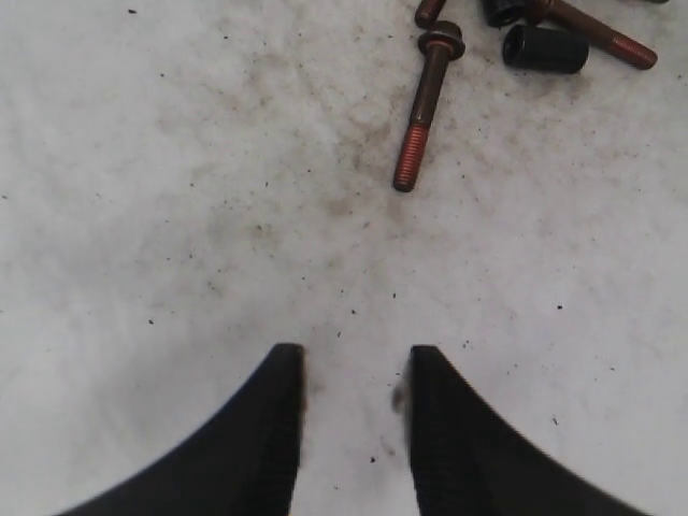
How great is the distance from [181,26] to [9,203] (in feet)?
0.302

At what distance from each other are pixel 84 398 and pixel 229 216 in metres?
0.079

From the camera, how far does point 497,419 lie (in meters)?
0.086

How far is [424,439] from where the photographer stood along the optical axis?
104 mm

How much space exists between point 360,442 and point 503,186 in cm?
12.3

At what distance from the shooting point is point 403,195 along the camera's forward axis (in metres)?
0.223

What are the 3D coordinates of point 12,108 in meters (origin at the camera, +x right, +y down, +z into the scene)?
(-0.118, -0.045, 0.190)

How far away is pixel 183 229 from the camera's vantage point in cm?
19.8

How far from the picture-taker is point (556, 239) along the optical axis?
237mm

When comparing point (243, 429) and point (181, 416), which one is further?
point (181, 416)

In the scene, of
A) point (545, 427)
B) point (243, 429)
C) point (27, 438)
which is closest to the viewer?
point (243, 429)

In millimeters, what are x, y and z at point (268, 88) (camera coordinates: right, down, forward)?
(-31, -59, 216)

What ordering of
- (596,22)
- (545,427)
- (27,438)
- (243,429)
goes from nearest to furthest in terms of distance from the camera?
(243,429) → (27,438) → (545,427) → (596,22)

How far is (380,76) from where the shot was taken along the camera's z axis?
230 mm

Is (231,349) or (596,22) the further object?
(596,22)

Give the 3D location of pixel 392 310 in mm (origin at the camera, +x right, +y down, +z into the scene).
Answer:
(19, 30, 213)

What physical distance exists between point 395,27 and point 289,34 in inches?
1.88

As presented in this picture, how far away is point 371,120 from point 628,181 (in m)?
0.127

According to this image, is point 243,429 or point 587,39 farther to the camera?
point 587,39

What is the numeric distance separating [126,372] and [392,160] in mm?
130

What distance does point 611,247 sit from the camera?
0.798 feet

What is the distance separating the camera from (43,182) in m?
0.188

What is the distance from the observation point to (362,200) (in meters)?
0.218
